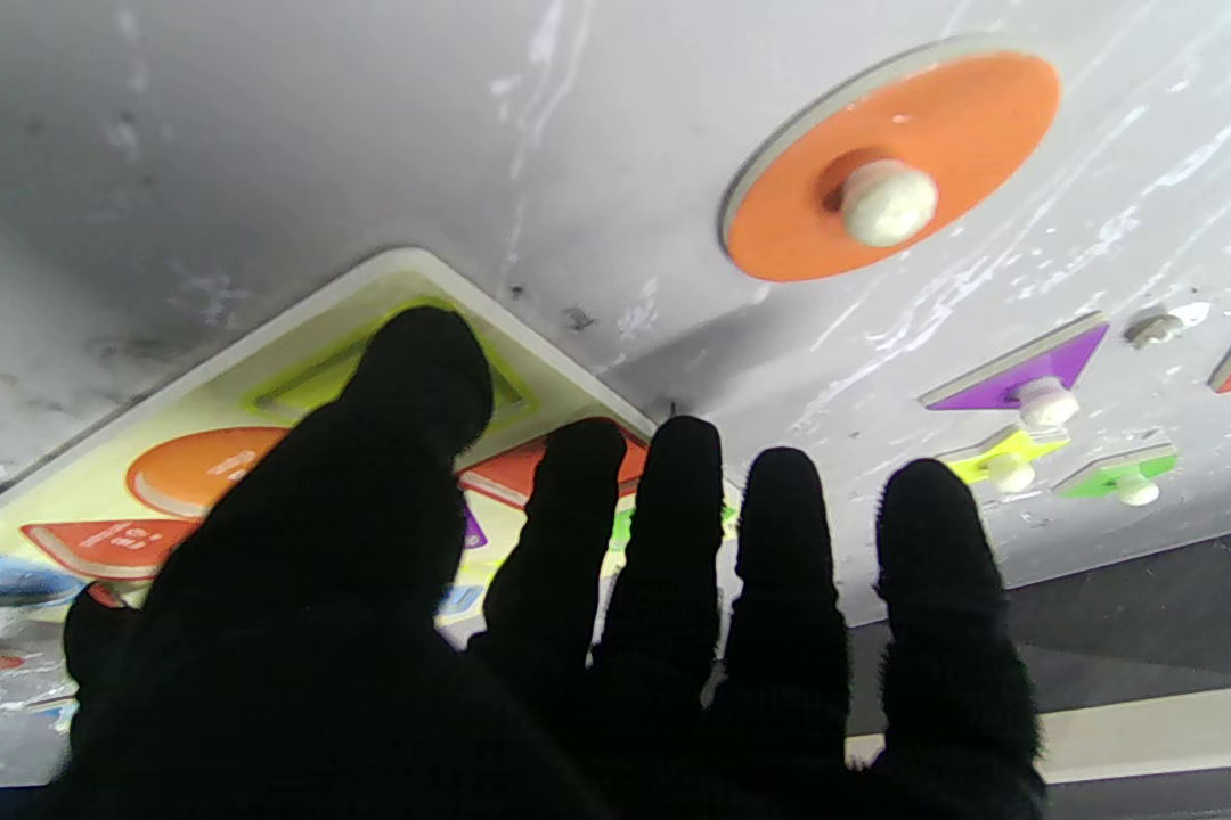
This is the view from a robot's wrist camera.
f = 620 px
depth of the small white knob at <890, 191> 9.3 cm
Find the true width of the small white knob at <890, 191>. 1.4 cm
